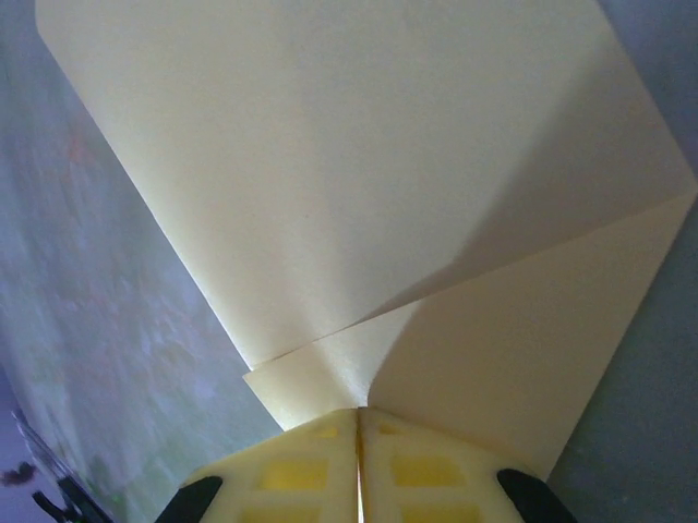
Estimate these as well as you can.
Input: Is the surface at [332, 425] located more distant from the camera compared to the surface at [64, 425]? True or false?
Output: False.
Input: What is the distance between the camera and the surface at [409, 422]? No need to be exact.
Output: About 8 centimeters.
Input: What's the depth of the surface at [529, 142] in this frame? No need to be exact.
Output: About 5 centimeters.
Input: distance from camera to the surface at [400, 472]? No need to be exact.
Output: About 7 centimeters.
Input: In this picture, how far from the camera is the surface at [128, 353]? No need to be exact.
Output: About 18 centimeters.
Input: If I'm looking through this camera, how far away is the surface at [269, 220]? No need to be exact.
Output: About 9 centimeters.
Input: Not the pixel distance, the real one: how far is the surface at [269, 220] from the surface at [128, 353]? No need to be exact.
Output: About 13 centimeters.
